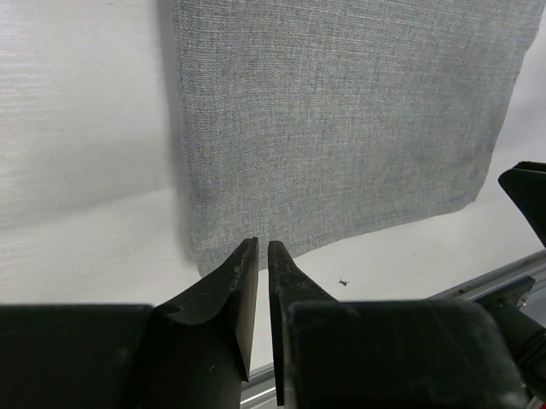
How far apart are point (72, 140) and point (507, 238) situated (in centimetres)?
45.2

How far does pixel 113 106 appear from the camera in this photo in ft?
0.47

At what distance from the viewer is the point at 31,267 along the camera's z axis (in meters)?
0.16

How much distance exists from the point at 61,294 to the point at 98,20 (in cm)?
13.1

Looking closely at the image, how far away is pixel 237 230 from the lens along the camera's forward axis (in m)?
0.20

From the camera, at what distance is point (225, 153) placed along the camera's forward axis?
173 millimetres

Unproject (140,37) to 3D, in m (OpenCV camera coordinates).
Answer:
(-0.055, -0.070, 0.135)

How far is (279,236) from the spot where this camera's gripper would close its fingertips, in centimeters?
6.7

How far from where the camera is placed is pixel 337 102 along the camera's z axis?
191 millimetres

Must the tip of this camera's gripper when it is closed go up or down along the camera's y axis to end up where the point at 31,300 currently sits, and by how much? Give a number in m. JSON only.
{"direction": "down", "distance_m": 0.029}

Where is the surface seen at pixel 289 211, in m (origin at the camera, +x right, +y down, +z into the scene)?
(0.009, 0.002, 0.211)

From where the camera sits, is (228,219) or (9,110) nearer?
(9,110)

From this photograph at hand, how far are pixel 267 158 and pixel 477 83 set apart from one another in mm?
172

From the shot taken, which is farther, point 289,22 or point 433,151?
point 433,151

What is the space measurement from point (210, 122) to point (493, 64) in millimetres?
214

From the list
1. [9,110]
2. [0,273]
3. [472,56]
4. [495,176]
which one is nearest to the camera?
[9,110]

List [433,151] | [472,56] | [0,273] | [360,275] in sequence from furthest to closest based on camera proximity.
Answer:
[360,275] > [433,151] > [472,56] > [0,273]

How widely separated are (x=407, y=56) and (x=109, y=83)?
165mm

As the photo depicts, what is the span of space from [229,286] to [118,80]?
103 millimetres

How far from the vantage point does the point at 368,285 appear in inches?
11.77

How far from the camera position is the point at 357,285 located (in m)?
0.29

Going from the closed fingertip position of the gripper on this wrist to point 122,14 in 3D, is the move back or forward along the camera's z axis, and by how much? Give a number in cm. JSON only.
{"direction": "back", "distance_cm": 2.1}

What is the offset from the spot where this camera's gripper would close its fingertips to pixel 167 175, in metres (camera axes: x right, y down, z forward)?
(-0.048, -0.033, 0.018)

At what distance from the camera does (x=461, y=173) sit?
28.4 centimetres

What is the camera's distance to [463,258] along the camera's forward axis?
1.207ft

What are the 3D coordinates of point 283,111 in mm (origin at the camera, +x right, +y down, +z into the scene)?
(4, -52, 178)
